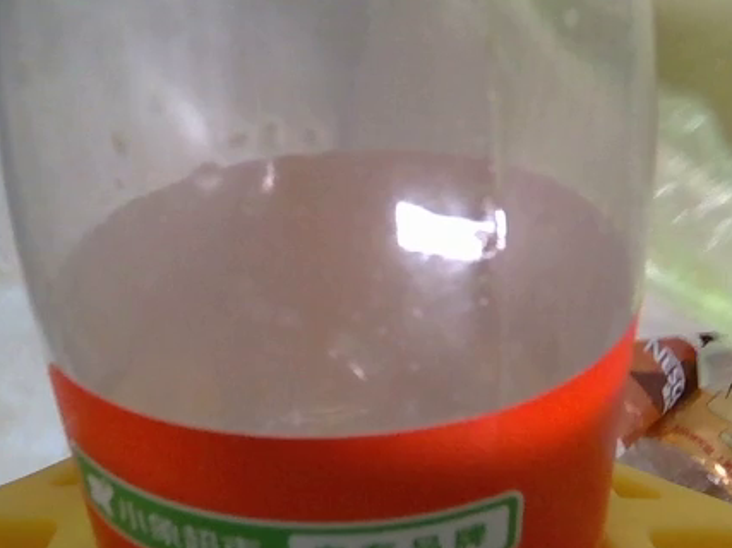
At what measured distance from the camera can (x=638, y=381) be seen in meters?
0.383

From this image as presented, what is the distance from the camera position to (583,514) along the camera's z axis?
0.065 metres

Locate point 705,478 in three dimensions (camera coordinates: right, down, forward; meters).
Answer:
(0.189, 0.114, 0.381)

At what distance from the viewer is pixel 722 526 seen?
7.3cm

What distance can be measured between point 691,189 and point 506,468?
0.109 meters

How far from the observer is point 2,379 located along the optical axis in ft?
1.266

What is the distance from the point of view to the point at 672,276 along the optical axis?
0.572 feet

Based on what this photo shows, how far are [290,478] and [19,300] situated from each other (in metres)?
0.397

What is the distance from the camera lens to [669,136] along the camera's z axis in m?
0.141

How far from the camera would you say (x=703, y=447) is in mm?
382

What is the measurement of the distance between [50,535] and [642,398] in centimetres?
36.6

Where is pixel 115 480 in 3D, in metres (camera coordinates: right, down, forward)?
(-0.023, 0.019, 0.061)

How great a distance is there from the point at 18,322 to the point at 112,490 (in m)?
0.379

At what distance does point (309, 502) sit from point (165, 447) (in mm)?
13

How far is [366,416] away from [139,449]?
20 millimetres

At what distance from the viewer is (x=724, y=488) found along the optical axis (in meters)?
0.378

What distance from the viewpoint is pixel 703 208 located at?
0.146m

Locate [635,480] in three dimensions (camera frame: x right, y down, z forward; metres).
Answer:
(0.033, 0.026, 0.085)
